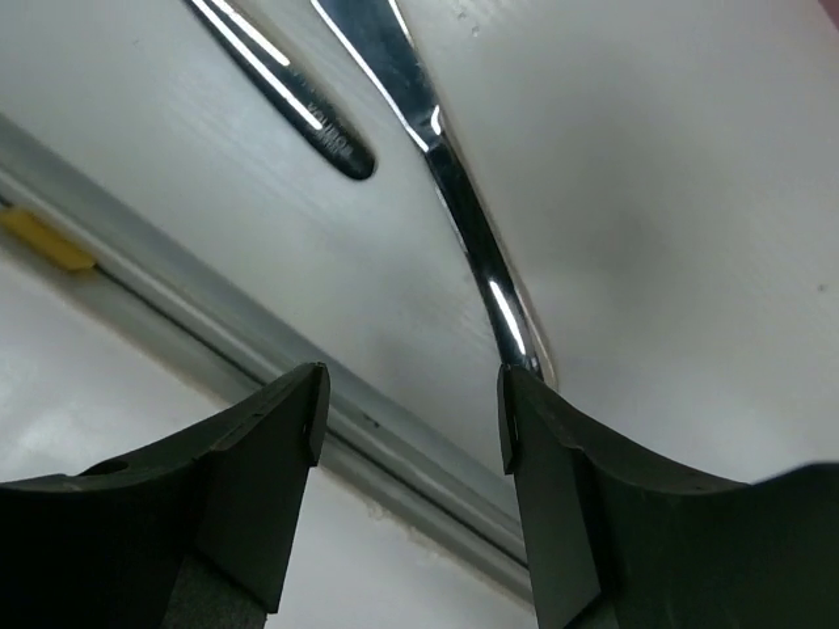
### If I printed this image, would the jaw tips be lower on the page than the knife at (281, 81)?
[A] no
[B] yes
B

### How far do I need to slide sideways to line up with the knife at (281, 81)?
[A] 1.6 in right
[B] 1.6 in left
B

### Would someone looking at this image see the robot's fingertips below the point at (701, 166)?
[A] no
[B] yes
B

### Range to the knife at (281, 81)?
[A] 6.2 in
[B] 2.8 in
A

